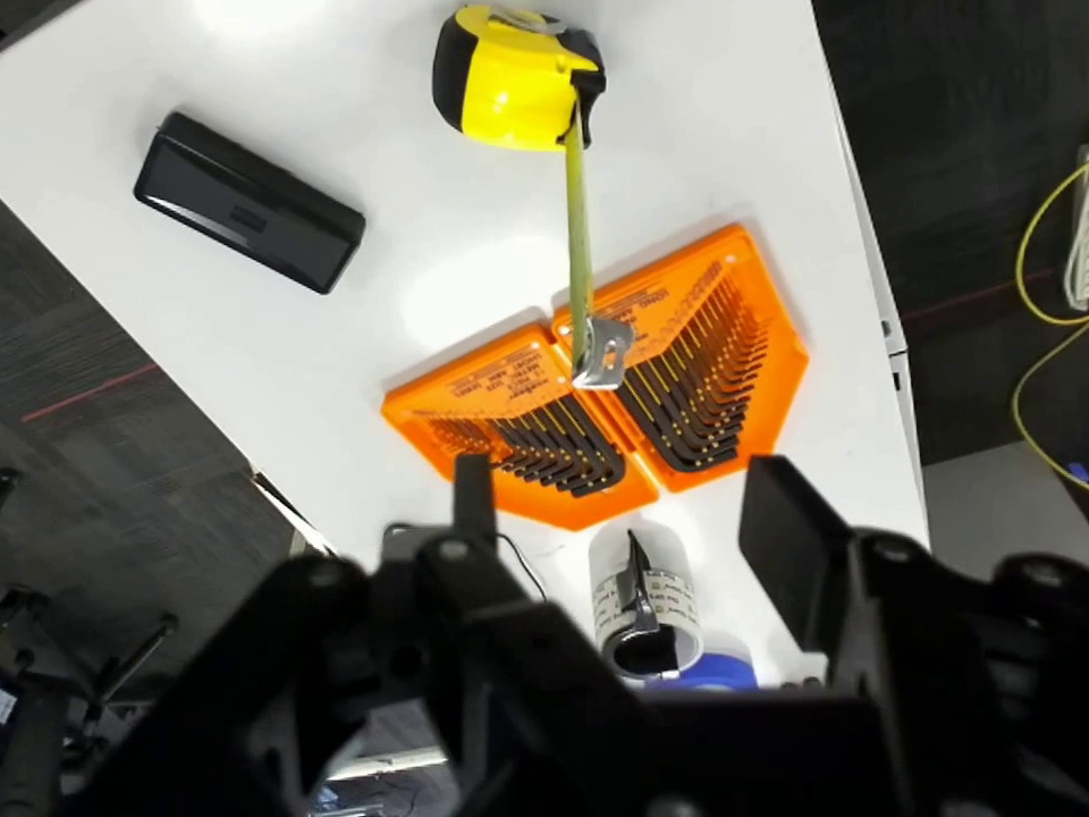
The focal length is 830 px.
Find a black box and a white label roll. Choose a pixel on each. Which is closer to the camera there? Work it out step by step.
Black box: at (247, 203), depth ≈ 46.5 cm
White label roll: at (646, 600), depth ≈ 61.9 cm
Compare the depths: 46.5 < 61.9
Answer: black box
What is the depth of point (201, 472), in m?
2.173
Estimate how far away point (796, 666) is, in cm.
80.4
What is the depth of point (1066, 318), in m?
1.730
